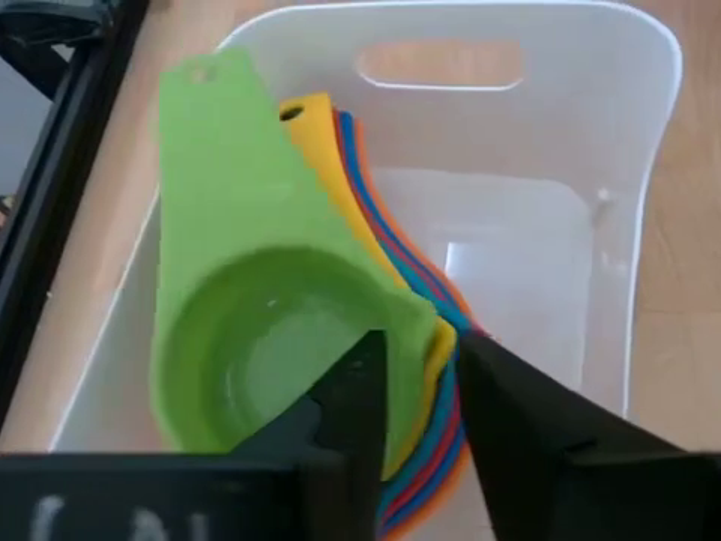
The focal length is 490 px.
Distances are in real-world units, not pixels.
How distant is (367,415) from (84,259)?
0.715ft

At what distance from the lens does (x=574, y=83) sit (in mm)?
148

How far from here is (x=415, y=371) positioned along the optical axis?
0.343ft

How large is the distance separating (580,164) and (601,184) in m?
0.012

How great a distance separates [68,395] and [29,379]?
0.024 m

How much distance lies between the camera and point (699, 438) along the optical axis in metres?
0.150

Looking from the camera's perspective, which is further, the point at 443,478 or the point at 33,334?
the point at 33,334

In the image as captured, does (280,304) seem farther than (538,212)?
No

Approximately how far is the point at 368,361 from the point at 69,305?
0.199 metres

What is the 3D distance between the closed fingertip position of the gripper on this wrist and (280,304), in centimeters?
3.7

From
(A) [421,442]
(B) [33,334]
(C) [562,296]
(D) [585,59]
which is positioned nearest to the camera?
(A) [421,442]

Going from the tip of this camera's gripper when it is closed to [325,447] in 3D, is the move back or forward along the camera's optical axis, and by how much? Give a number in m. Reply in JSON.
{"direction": "back", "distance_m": 0.050}

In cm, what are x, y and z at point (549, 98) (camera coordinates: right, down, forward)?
(6.2, -5.6, 15.7)

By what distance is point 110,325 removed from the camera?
0.129 meters

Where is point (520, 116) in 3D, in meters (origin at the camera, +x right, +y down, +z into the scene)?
(0.056, -0.054, 0.168)

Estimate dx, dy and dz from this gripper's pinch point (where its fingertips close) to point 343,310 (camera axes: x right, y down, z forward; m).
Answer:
(-0.019, -0.011, 0.008)

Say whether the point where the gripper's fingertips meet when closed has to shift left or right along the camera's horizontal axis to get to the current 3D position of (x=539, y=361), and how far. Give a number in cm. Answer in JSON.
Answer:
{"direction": "right", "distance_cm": 5.0}

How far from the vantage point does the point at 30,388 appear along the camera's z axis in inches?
8.64

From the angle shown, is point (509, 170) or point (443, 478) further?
point (509, 170)

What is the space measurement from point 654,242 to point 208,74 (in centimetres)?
16.3

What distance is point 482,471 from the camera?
3.39 inches

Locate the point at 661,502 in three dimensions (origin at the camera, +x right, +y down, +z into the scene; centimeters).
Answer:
(2.5, 1.9, 3.9)

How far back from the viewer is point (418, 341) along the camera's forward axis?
0.345 feet

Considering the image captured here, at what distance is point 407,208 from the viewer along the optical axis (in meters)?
0.206

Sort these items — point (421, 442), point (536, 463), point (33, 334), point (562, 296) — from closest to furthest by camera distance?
point (536, 463) → point (421, 442) → point (562, 296) → point (33, 334)

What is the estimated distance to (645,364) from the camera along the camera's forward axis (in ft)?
0.532

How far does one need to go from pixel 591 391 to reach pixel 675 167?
96 millimetres
